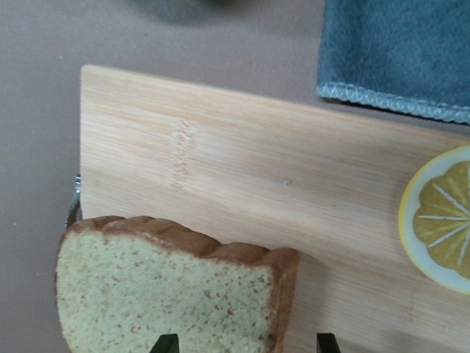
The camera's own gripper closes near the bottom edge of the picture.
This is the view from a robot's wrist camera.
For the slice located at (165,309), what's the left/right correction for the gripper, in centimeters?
Close to 4.5 cm left.
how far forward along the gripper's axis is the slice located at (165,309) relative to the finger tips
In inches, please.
I'd say 1.3 in.
